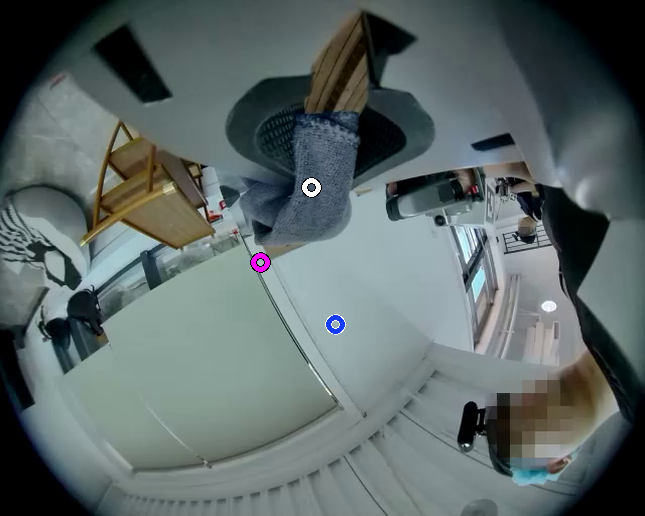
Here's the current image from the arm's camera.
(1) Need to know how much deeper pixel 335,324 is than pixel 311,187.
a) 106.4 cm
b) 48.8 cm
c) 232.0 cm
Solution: a)
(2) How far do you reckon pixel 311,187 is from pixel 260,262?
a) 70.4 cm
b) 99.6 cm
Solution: b)
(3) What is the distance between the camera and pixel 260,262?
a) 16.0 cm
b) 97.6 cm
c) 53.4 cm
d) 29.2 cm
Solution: b)
